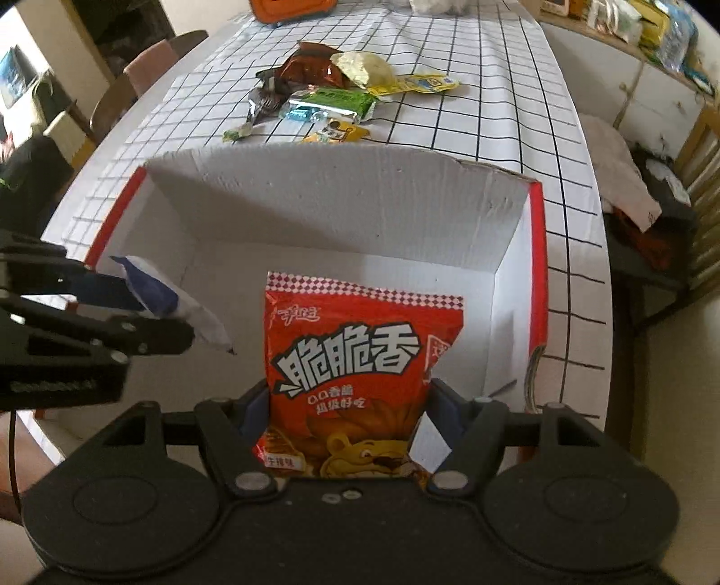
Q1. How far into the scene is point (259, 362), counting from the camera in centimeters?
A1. 24.0

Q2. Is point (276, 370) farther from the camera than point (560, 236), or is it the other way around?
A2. point (560, 236)

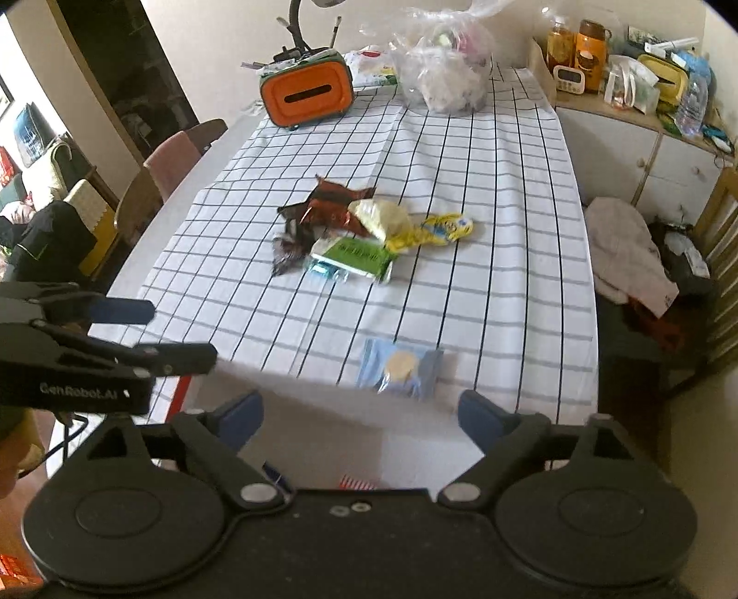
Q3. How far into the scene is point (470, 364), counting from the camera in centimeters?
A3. 34.4

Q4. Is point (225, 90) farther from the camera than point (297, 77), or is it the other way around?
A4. point (225, 90)

